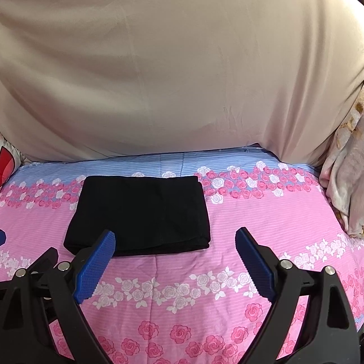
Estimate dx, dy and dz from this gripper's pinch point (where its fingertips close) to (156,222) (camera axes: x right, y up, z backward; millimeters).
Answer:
(-50, -52, -240)

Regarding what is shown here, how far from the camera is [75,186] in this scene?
435mm

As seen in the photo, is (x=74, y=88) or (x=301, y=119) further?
(x=301, y=119)

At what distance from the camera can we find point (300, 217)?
0.39 m

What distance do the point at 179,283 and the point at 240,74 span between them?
0.46 metres

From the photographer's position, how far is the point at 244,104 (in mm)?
398

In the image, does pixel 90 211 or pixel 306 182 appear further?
pixel 306 182

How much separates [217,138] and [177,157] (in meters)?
0.14

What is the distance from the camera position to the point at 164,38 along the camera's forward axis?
0.800ft

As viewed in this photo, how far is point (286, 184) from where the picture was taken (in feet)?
1.54

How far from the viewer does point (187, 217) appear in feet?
1.26

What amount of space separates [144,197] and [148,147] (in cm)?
16.1

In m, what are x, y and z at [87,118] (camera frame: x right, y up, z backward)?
(-0.225, 0.155, -0.352)

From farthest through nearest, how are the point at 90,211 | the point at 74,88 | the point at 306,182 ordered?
1. the point at 306,182
2. the point at 90,211
3. the point at 74,88

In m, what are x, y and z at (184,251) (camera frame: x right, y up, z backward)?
(0.007, -0.139, -0.330)

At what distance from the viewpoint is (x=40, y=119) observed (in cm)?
29.3

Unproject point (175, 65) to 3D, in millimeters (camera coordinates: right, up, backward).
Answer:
(-12, 243, -302)

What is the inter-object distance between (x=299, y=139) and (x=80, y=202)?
2.140 feet

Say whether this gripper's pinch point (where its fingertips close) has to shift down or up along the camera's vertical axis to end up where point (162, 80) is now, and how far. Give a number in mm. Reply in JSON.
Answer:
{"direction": "up", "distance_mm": 261}

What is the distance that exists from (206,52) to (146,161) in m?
0.35

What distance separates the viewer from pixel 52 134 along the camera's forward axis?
1.147 feet

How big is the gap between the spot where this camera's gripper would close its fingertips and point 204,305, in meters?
0.23

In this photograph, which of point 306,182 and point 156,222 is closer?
point 156,222

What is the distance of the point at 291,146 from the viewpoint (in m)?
0.47

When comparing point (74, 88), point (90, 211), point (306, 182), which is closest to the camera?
point (74, 88)

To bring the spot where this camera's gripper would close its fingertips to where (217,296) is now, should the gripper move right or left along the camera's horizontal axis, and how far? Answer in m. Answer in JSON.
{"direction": "right", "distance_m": 0.073}

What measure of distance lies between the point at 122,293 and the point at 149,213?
0.615ft
